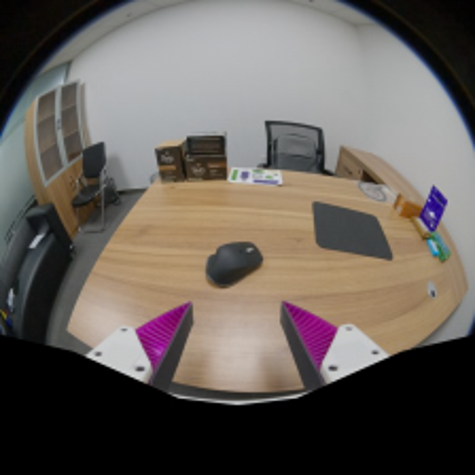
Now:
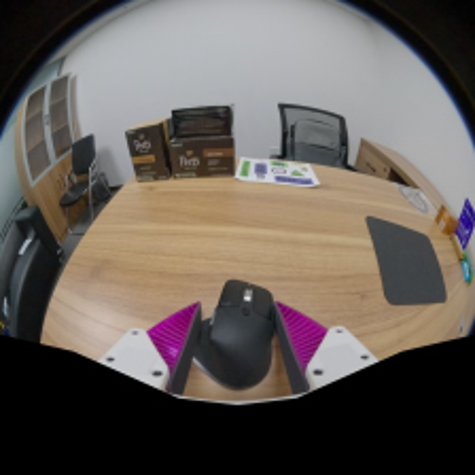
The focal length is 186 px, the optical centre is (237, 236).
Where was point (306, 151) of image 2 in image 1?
[286, 160]
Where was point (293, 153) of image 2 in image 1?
[276, 162]
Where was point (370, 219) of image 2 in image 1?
[316, 203]
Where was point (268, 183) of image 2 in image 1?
[248, 184]
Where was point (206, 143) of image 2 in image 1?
[209, 158]
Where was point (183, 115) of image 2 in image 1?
[194, 140]
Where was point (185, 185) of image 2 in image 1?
[195, 185]
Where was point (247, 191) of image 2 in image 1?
[234, 189]
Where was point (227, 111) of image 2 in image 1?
[222, 139]
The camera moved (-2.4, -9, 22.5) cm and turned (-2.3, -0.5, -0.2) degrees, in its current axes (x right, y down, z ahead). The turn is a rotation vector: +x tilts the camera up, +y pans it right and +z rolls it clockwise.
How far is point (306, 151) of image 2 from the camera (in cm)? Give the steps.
In image 1: (286, 160)
Lens distortion: too large to triangulate
Depth ≈ 76.8 cm
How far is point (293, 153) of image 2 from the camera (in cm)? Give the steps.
In image 1: (276, 162)
Lens distortion: too large to triangulate
Depth ≈ 77.6 cm
